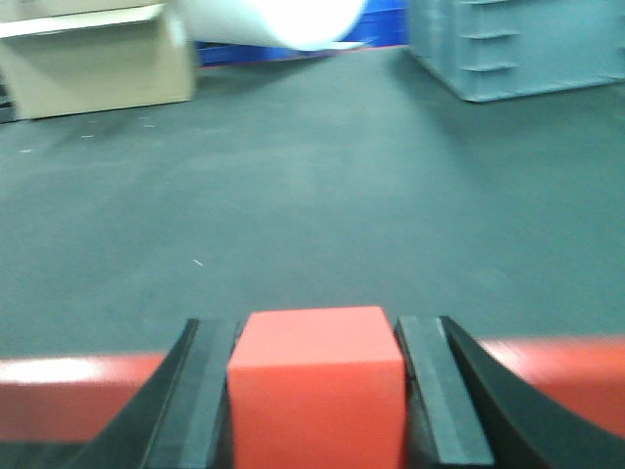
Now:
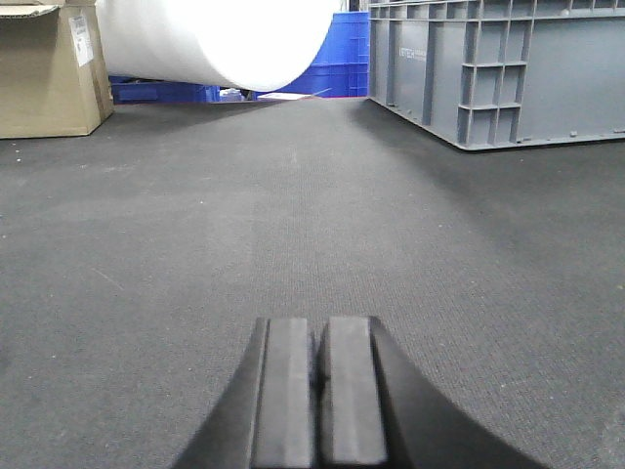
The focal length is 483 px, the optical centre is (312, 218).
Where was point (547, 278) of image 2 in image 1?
[492, 197]
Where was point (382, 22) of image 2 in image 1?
out of view
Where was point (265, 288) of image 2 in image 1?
[322, 209]
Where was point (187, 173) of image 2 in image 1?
[266, 131]
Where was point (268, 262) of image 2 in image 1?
[323, 193]
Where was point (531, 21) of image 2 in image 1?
[519, 0]
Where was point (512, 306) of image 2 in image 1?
[464, 214]
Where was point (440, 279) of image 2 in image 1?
[426, 200]
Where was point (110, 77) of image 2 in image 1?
[193, 43]
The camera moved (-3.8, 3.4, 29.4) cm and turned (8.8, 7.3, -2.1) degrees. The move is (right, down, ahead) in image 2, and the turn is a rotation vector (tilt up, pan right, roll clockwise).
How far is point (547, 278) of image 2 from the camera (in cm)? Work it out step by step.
Same point in image 1: (492, 197)
Lens distortion: small
With the camera's turn undone = (492, 197) rotated by (-8.8, -7.3, 2.1) degrees = (425, 276)
Shift in x = 425 − 547 = -122 px
Pixels from centre = 425 − 312 = 113 px
Depth = (focal length × move right − pixels from centre × move ahead) / shift = (483 × (-3.8) − 113 × 29.4) / (-122) = (-1835.4 − 3322.2) / (-122) = -5157.6 / (-122) = 42.3 cm
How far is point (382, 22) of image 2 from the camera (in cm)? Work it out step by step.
Same point in image 1: out of view, so can't triangulate
Depth by eye ≈ 109.0 cm
